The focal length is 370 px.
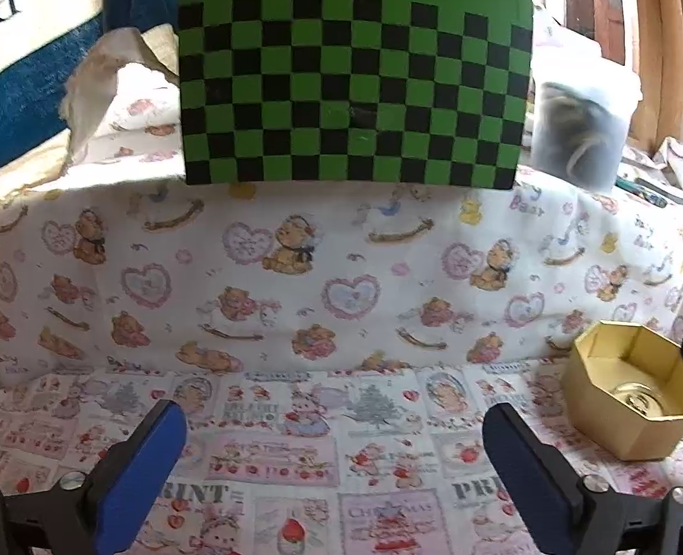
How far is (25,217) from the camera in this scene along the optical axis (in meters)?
0.173

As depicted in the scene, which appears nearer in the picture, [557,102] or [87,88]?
[87,88]

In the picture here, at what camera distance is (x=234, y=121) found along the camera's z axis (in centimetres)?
15.2

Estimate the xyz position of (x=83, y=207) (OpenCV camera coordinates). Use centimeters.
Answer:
(-15.8, -4.6, 18.1)

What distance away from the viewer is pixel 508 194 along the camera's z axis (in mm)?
205

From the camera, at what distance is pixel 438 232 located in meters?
0.212

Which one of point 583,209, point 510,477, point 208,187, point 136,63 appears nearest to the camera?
point 510,477

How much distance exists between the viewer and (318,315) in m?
0.232

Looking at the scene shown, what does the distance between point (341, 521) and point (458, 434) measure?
0.307ft

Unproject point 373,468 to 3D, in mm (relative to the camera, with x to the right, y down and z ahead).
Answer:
(18, 106, 182)

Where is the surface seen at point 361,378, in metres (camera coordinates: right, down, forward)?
(0.014, 0.070, 0.246)

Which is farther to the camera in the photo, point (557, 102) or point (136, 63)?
point (557, 102)

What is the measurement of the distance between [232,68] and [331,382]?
7.87 inches

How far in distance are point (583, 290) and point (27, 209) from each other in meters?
0.414

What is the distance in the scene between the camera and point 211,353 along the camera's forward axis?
0.238 metres

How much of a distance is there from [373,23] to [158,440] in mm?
179

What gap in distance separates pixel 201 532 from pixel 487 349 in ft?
0.759

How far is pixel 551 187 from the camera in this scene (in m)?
0.208

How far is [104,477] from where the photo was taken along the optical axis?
0.061 meters

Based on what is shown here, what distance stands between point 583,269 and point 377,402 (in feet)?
0.617

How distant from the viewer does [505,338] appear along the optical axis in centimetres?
25.9

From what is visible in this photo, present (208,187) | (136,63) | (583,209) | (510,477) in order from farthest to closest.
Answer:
(583,209), (208,187), (136,63), (510,477)
